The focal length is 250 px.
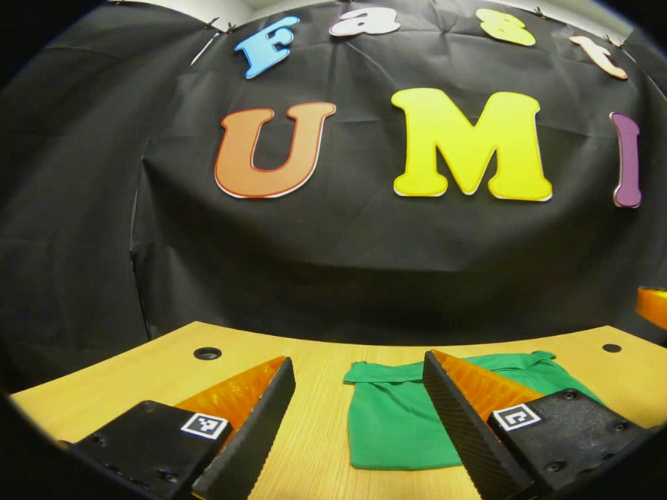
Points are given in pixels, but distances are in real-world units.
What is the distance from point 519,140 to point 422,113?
0.224 meters

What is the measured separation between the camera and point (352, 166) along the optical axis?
0.491 metres

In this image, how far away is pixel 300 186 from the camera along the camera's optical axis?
511 millimetres

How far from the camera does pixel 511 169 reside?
0.373 metres

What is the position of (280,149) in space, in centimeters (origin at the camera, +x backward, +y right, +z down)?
(-52.0, -12.9, -26.8)

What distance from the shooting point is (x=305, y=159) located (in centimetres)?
50.9

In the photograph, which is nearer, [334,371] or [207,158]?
[334,371]

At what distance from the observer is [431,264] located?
1.464 feet

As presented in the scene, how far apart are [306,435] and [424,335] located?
358 mm

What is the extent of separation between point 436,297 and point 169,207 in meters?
0.712

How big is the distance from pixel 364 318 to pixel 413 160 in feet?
1.290

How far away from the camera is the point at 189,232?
0.555m

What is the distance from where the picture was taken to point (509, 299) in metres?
0.409

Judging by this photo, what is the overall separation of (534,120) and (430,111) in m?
0.248

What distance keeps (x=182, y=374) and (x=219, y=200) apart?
17.07 inches

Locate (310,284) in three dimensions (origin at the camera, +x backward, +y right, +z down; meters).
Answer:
(-0.518, -0.050, 0.084)

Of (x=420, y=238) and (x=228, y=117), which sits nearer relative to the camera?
(x=420, y=238)

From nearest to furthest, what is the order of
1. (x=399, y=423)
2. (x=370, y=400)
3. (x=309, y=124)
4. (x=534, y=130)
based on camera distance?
(x=399, y=423)
(x=370, y=400)
(x=534, y=130)
(x=309, y=124)

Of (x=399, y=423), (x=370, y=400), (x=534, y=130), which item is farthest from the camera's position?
(x=534, y=130)

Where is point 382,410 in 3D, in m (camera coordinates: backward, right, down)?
(-0.243, 0.056, 0.233)

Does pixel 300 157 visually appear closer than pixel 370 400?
No

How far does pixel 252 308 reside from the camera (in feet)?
1.814

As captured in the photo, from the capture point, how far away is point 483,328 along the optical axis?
17.05 inches
